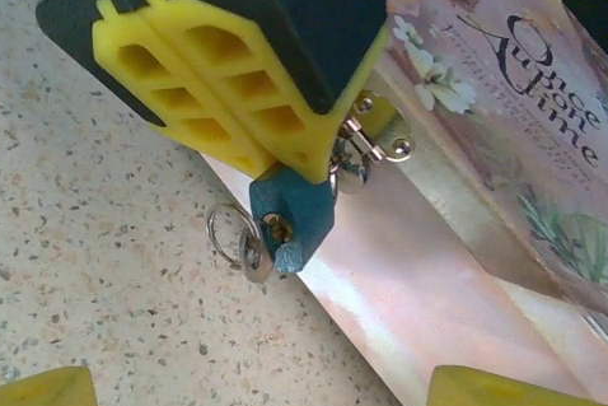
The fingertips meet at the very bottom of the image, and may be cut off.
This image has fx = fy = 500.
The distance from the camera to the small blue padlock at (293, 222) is 11.3cm.
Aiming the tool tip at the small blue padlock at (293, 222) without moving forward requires 0.7cm right and 1.9cm up.
